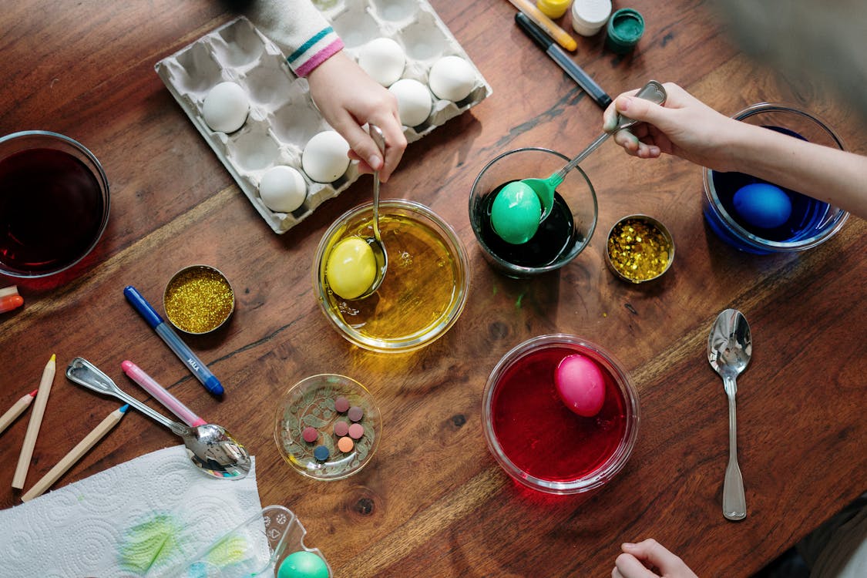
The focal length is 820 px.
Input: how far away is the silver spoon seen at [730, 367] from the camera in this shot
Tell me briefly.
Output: It's about 28.7 in away.
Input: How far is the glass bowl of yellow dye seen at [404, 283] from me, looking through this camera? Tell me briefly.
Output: 29.2 in from the camera.
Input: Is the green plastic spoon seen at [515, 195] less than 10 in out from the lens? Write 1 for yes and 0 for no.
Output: 0
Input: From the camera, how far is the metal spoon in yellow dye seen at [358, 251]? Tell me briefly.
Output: Its depth is about 27.9 in.
